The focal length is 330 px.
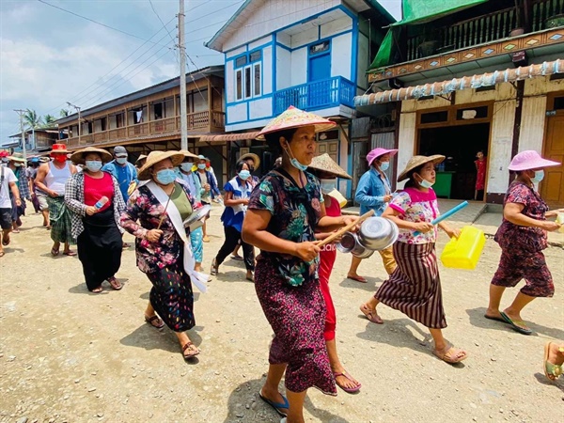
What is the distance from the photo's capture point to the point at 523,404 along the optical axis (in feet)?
7.39

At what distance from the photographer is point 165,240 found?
9.20 feet

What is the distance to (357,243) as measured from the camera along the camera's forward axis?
2.11 metres

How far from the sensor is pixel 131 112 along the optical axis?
23094 mm

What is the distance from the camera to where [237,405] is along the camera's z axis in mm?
2195

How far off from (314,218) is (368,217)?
340mm

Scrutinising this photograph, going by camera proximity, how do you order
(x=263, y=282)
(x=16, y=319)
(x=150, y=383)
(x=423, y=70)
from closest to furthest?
(x=263, y=282) → (x=150, y=383) → (x=16, y=319) → (x=423, y=70)

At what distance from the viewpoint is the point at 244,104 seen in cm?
1418

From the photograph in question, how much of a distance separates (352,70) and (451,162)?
4.77 meters

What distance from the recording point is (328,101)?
1105cm

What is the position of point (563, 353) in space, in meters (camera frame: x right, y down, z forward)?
(2.00, 1.01, 2.38)

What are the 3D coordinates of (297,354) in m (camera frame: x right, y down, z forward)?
(0.08, 0.74, 1.73)

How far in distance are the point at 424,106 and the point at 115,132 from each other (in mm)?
19659

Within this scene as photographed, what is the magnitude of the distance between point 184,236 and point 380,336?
2018mm

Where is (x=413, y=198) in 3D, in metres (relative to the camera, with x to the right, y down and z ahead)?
(1.12, -0.11, 2.86)

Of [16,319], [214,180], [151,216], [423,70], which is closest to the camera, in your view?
[151,216]

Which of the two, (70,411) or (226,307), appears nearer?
(70,411)

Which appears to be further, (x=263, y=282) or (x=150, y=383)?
(x=150, y=383)

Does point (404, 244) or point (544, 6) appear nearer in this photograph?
point (404, 244)

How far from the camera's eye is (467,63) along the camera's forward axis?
8766 mm

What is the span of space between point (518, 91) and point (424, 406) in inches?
362

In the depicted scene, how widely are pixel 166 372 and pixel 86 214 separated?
2268 millimetres

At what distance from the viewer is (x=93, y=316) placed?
3.44 m
